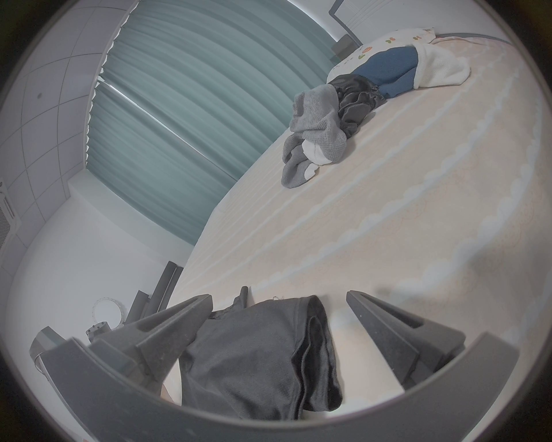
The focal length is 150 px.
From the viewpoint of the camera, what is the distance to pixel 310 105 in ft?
0.816

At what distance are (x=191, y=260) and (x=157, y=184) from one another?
1496 mm

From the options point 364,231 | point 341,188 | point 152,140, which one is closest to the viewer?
point 364,231

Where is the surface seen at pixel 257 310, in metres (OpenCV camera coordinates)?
(-0.024, 0.113, 0.172)

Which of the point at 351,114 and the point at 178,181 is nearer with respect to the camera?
the point at 351,114

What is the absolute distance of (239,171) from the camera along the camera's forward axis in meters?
1.575

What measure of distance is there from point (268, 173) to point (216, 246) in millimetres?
358

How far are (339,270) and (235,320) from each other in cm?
16.1

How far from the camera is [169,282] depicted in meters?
1.886

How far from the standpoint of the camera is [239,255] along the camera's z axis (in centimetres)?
34.6

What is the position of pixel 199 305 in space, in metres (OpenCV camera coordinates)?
(-0.045, 0.049, 0.075)

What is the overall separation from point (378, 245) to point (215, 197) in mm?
1912

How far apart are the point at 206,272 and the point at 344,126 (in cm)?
57.5

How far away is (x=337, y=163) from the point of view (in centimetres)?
24.7

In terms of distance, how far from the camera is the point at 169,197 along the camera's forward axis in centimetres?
179.5

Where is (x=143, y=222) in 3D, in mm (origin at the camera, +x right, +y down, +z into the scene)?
(-2178, 14, 1953)

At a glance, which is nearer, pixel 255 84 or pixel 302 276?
pixel 302 276

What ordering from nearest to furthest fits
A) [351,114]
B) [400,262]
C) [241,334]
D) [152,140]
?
[400,262] → [241,334] → [351,114] → [152,140]

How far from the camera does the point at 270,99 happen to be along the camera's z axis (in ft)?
3.624

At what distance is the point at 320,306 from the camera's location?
129mm

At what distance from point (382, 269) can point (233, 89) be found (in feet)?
5.232

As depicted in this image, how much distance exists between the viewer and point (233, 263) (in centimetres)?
34.8
